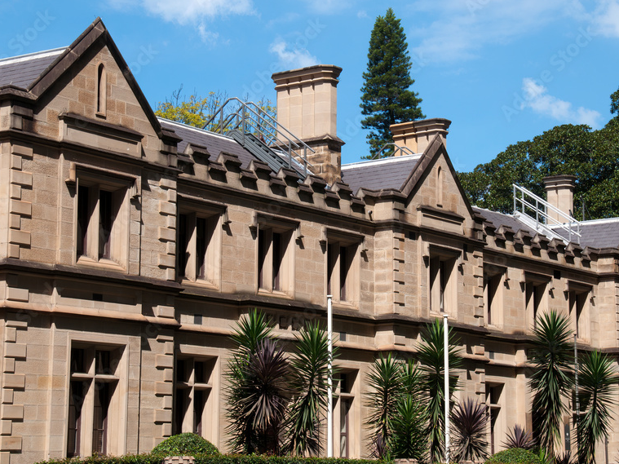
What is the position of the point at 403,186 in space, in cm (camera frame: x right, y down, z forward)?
(278, -135, 3324)

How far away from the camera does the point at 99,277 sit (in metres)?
23.6

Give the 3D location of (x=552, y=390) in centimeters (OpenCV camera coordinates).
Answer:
(769, 501, 3547)

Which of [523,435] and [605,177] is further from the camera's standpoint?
[605,177]

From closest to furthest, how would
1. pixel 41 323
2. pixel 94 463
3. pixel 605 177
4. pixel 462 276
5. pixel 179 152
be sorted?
1. pixel 94 463
2. pixel 41 323
3. pixel 179 152
4. pixel 462 276
5. pixel 605 177

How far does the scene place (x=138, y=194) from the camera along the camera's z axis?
25102 millimetres

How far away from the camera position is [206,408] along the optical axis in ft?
90.5

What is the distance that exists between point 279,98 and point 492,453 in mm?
13632

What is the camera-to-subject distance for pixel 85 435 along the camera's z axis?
23280mm

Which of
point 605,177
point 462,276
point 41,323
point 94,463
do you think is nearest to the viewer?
point 94,463

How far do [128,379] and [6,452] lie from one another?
131 inches

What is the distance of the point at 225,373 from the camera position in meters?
27.0

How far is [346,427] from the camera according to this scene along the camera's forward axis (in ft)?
103

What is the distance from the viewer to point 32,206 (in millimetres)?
22846

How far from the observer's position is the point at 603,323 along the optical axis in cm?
4310

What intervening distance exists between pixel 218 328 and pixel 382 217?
7.28 metres

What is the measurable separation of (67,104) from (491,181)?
43.8 meters

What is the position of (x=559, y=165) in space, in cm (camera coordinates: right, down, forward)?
(1379, -368, 6168)

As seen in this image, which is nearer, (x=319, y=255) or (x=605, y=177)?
(x=319, y=255)

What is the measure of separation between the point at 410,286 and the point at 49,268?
13.1m

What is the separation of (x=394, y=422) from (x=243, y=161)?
9.30 metres

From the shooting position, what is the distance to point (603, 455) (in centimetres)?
4146

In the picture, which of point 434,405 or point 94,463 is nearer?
point 94,463
